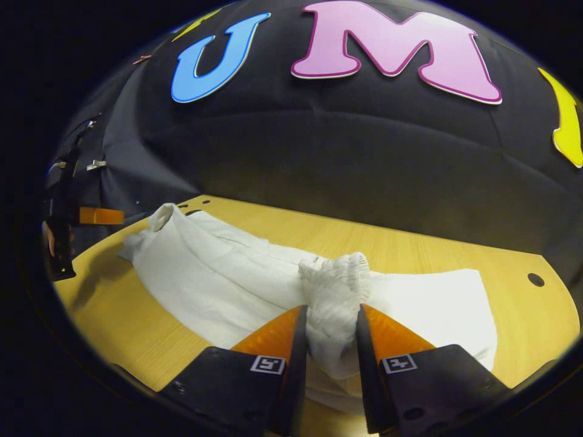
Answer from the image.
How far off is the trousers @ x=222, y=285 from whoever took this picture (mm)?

244

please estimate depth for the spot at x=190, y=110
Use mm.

405

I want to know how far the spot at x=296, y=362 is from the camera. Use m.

0.068

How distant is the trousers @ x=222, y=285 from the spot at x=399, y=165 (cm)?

35.4

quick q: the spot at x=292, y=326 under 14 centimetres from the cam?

Yes

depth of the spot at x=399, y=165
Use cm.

28.7

